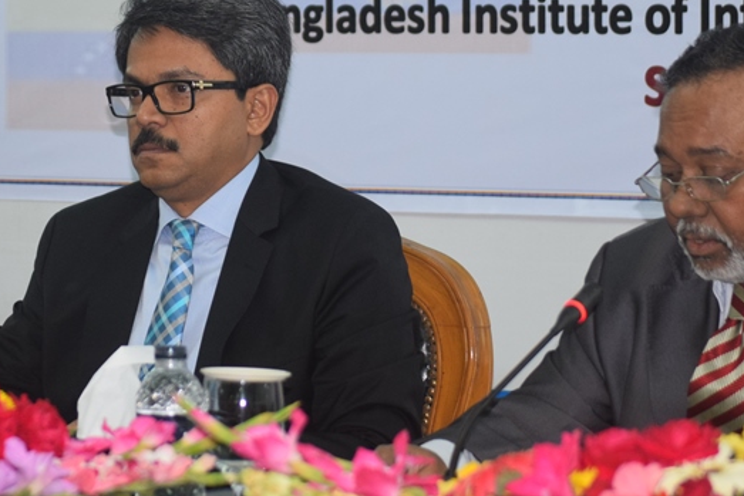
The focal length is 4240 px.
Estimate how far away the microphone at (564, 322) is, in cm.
411.0
